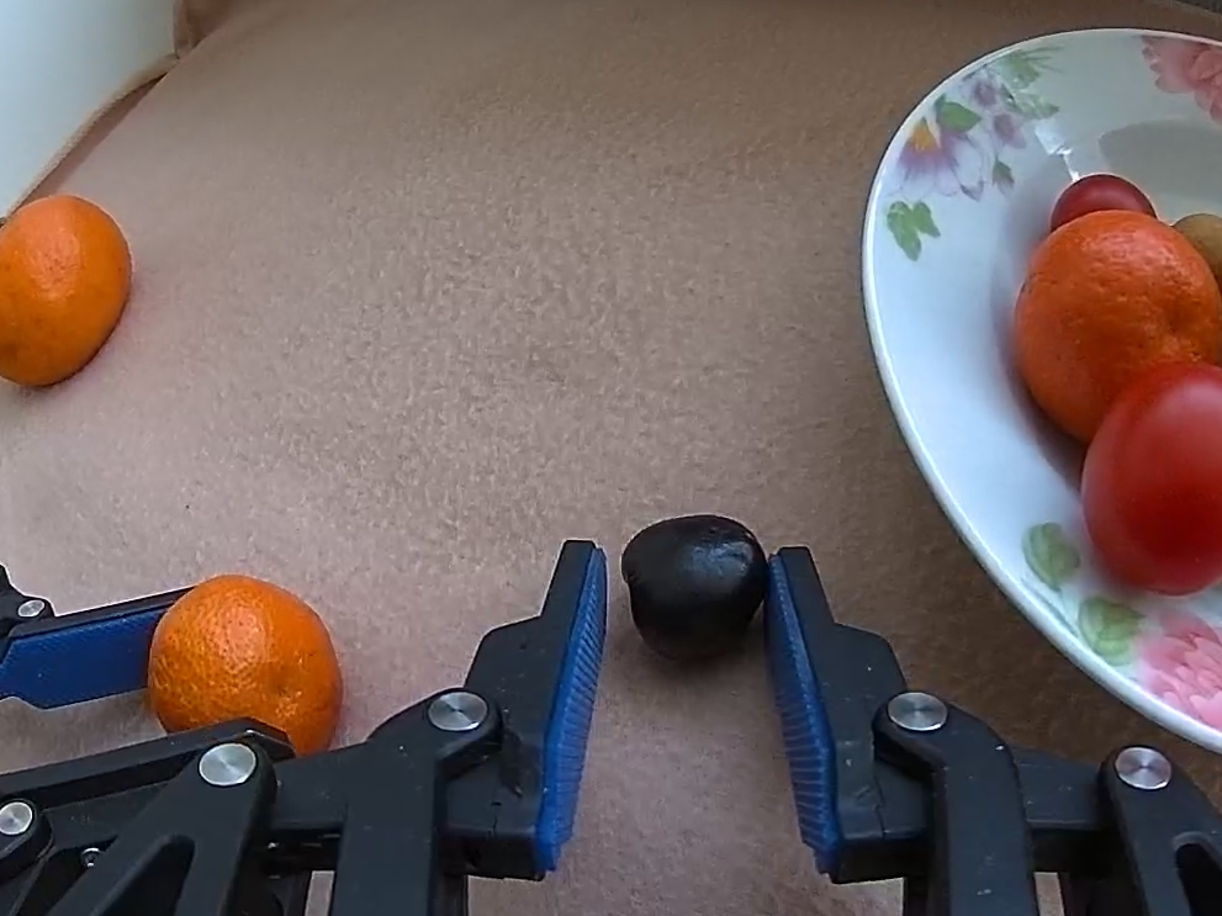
[request] If you number the objects in this photo along a horizontal line so that the tangerine at (1119, 301) gets a larger number than the small dark round fruit at (694, 573), do you start counting from the right or left?
[reply] left
[request] Suppose this photo were printed on window glass so it reads correctly from indoors. Seen from outdoors, is the tangerine at (1119, 301) to the left or right of the small dark round fruit at (694, 573)?
[reply] left
[request] If the photo is rotated 90 degrees clockwise, which ends up farther right: the tangerine at (1119, 301) or the small dark round fruit at (694, 573)?
[reply] the tangerine
[request] With pixel columns counted from the left edge, is the centre column minus the flowered plate at (1215, 133)'s column positive or negative?
[reply] negative
